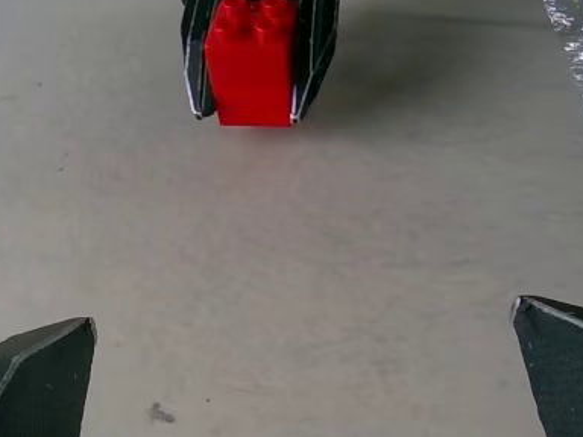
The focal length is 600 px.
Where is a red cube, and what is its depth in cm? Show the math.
Position in the image: (254, 40)
Opposite edges: (205, 57), (292, 61)
Apparent size = √((292 - 205)² + (61 - 57)²) = 87 px
True size ≈ 3.3 cm
Depth = focal length × true size / apparent size = 600 × 3.3 / 87 = 22.8 cm
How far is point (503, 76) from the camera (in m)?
0.269
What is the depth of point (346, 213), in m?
0.223
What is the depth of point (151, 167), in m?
0.249
